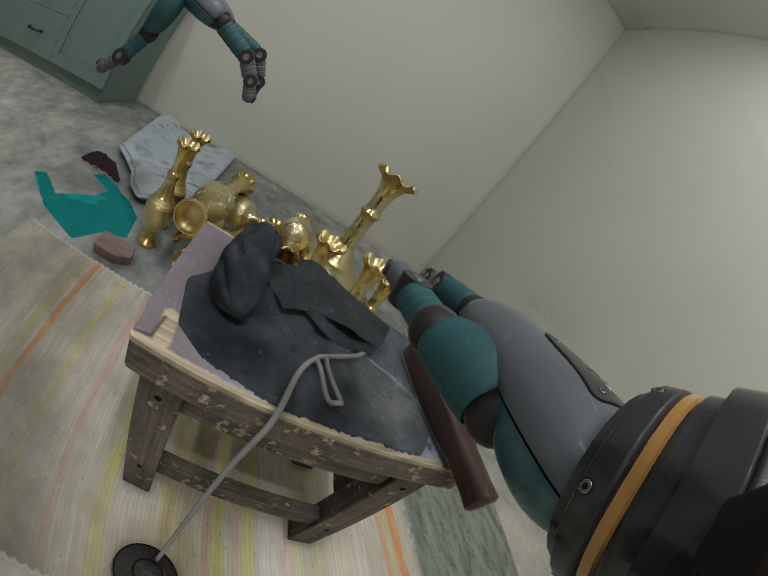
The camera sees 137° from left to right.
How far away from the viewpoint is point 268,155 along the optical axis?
1589mm

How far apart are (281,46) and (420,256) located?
1547 millimetres

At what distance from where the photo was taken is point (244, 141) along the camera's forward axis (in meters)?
1.515

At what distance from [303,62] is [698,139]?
6.450 ft

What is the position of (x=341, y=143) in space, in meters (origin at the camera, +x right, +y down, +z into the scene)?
(-0.234, -0.795, 1.640)

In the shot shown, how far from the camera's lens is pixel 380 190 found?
2.672ft

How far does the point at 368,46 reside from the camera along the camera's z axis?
136.9 cm

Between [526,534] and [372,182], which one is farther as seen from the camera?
[372,182]

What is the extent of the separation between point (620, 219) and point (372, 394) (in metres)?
1.373

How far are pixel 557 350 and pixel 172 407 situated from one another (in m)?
0.258

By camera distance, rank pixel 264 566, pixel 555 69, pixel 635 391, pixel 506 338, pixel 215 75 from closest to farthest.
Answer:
pixel 506 338, pixel 264 566, pixel 635 391, pixel 215 75, pixel 555 69

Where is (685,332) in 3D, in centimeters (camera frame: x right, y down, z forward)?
(99.2, 14.6, 72.1)

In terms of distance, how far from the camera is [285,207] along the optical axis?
1476 millimetres

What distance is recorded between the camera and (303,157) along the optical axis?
1639 mm

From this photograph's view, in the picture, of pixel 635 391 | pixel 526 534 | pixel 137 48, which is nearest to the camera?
pixel 137 48

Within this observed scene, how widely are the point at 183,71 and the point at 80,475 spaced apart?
1846 mm

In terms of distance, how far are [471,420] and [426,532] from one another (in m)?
0.629

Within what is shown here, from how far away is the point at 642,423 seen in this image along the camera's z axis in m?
0.047

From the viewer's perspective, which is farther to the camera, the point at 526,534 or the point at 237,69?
the point at 237,69

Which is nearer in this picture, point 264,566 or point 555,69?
point 264,566

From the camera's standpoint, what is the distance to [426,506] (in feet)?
1.913

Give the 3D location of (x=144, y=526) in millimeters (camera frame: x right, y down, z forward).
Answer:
(-297, 296, 240)

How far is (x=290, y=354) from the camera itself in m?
0.255
